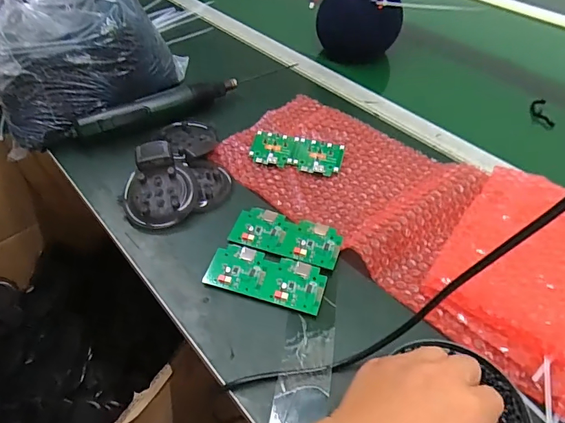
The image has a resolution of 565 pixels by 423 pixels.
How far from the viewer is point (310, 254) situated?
44.5 cm

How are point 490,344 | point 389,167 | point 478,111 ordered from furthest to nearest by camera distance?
1. point 478,111
2. point 389,167
3. point 490,344

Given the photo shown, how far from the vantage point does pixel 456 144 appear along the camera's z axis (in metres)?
0.58

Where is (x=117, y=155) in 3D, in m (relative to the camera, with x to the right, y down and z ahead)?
(-0.216, -0.074, 0.537)

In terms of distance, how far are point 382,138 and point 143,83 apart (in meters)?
0.34

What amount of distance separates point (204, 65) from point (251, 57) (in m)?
0.08

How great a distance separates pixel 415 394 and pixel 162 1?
3.010 ft

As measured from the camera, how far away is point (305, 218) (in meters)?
0.49

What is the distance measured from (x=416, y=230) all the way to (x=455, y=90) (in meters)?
0.40

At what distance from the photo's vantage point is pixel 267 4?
1.19 meters

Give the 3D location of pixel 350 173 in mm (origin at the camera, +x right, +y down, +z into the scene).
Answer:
(82, -46, 537)

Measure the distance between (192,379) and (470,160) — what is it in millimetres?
454

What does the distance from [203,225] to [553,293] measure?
34.1cm

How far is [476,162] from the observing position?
563 millimetres

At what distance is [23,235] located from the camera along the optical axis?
88.2 centimetres

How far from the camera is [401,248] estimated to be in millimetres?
452

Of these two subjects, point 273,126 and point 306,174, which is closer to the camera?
point 306,174

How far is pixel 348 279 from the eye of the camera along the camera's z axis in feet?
1.44

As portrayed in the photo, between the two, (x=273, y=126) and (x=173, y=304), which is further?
(x=273, y=126)

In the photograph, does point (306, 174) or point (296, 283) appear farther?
point (306, 174)

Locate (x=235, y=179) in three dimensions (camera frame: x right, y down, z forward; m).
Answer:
(-0.060, -0.039, 0.524)

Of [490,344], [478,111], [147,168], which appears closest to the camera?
[490,344]

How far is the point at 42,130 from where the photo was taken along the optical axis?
0.54 meters
